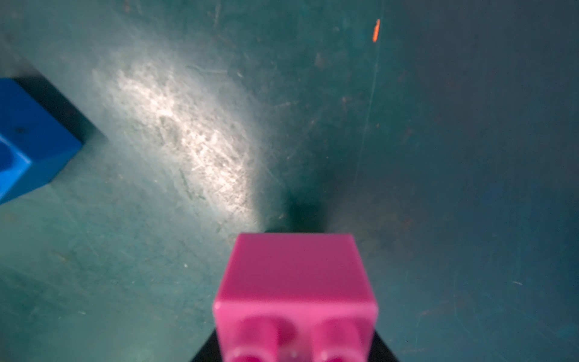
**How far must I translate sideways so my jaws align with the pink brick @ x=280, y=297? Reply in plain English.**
To line the gripper up with the pink brick @ x=280, y=297, it needs to move 7 mm to the left.

